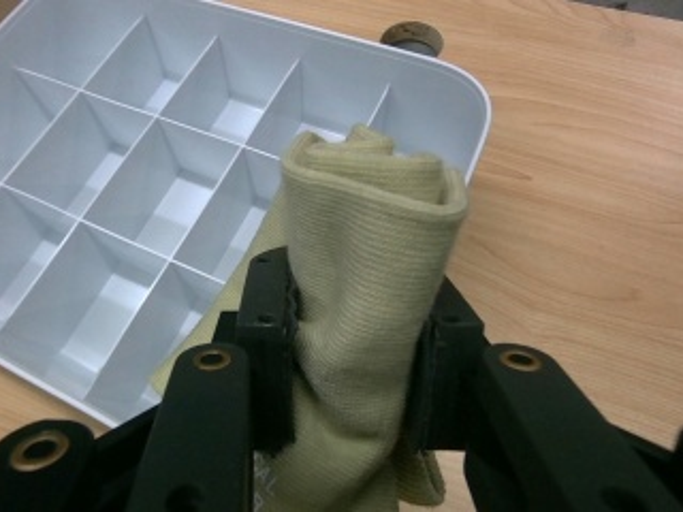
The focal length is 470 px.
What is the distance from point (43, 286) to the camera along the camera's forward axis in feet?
0.768

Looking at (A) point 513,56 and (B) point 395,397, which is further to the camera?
(A) point 513,56

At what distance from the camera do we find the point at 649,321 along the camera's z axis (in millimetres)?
274

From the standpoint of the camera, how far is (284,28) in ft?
0.923

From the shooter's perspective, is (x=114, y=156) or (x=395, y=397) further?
(x=114, y=156)

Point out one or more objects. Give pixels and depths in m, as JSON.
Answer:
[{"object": "tray", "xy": [470, 101], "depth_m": 0.258}, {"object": "cloth", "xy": [370, 299], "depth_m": 0.072}]

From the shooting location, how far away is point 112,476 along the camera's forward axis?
0.061m

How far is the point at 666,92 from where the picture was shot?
0.344 m

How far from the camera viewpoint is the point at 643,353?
0.872 feet

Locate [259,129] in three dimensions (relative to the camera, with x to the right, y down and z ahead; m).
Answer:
(-0.051, -0.078, 0.282)

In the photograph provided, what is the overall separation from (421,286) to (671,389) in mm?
253

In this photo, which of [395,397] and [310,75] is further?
[310,75]

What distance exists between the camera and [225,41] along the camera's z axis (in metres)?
0.310

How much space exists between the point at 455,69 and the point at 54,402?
294 mm

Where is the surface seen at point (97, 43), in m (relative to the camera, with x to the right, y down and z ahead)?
(-0.191, -0.167, 0.345)

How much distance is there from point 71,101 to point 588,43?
374mm

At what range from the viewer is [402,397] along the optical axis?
8.3cm
